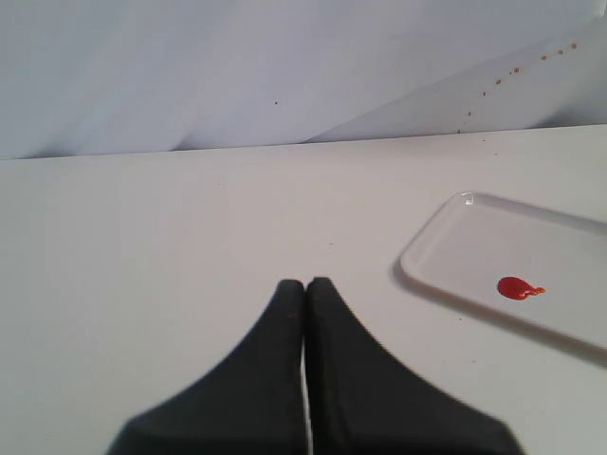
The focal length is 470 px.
Question: the depth at the spot at (468, 392)?
A) 68.8cm
B) 32.0cm
C) 46.9cm
D) 21.8cm
Answer: B

Question: How do the spot at (266, 45) and the spot at (462, 354) compare, which is closer to the camera?
A) the spot at (462, 354)
B) the spot at (266, 45)
Answer: A

Question: how far is the spot at (99, 76) from the spot at (46, 420) in real life
A) 45.4cm
B) 96.7cm
Answer: A

